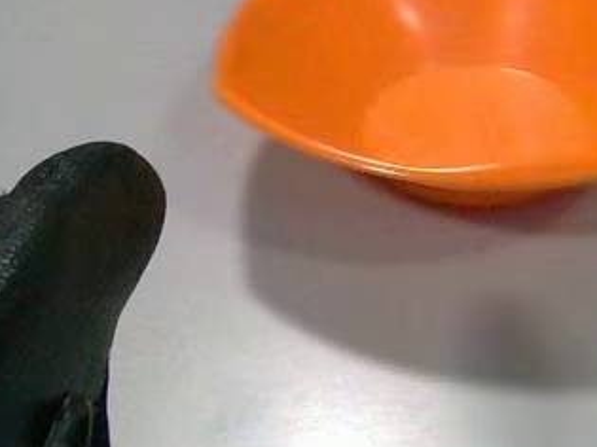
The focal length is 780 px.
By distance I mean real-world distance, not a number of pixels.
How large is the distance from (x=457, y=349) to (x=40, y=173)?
19.5 cm

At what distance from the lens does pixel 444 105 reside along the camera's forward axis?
0.332 metres

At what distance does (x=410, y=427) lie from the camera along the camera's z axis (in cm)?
24.0

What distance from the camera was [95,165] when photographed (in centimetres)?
8.7

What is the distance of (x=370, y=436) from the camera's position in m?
0.239

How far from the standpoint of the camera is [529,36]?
337mm

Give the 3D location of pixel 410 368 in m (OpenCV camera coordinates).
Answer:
(0.036, 0.046, 0.255)

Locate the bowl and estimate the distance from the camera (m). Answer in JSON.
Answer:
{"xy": [499, 50], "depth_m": 0.343}

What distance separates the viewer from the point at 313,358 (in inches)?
10.34

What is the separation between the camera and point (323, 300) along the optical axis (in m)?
0.279

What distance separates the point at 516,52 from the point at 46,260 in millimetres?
304

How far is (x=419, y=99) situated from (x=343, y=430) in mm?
155

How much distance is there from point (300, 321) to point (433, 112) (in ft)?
0.370

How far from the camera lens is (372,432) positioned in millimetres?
240

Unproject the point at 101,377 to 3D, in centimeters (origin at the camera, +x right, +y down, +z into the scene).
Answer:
(-2.2, 1.7, 9.1)
